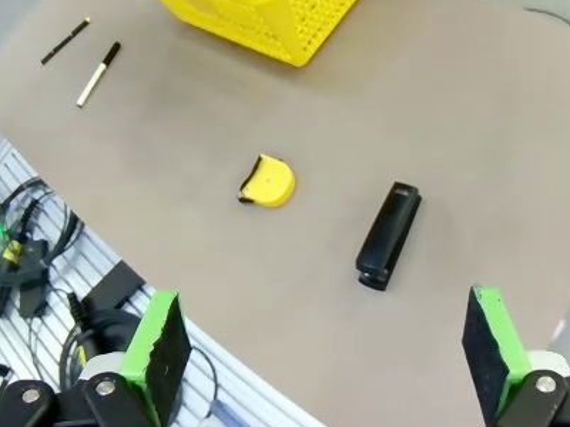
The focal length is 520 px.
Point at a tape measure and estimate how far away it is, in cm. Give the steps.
Location: (267, 181)
Opposite edges: (248, 176), (294, 192)
Size in pixels = sqrt((294 - 248)^2 + (192 - 176)^2) = 49 px
Physical size: about 6.1 cm
Distance = focal length * physical size / size in pixels = 520 * 6.1 / 49 = 64.7 cm
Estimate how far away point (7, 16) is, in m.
2.78
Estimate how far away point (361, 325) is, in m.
0.54
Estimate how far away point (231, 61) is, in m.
0.78
